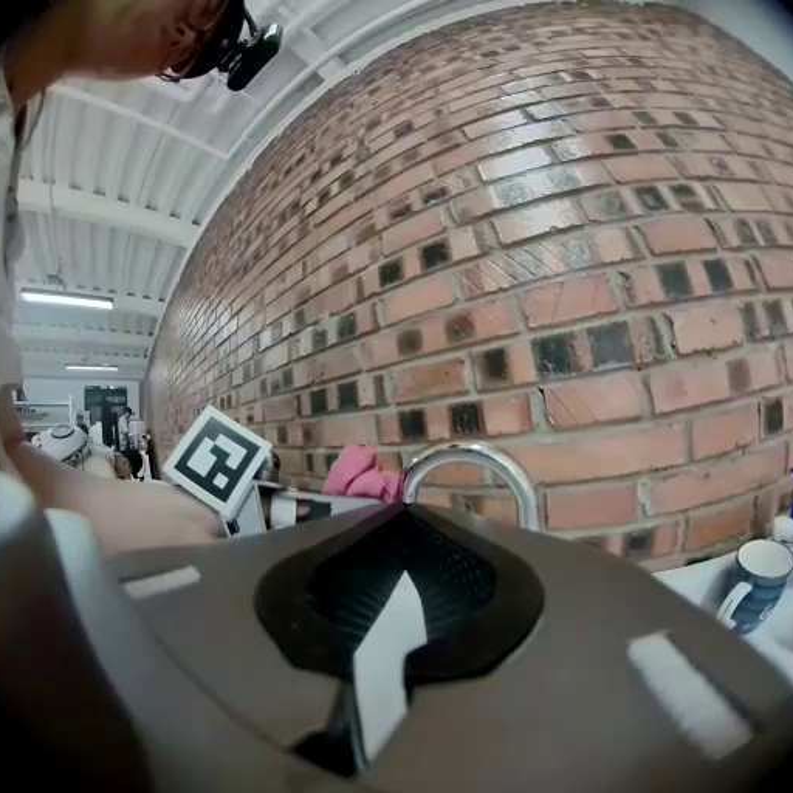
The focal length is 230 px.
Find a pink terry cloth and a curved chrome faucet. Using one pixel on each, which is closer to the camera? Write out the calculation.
Pink terry cloth: at (357, 474), depth ~ 22.1 cm
Curved chrome faucet: at (484, 456), depth ~ 20.0 cm
Depths: 20.0 < 22.1
Answer: curved chrome faucet
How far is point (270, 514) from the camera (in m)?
0.158
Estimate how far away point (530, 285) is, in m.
0.252
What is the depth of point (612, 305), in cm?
20.5
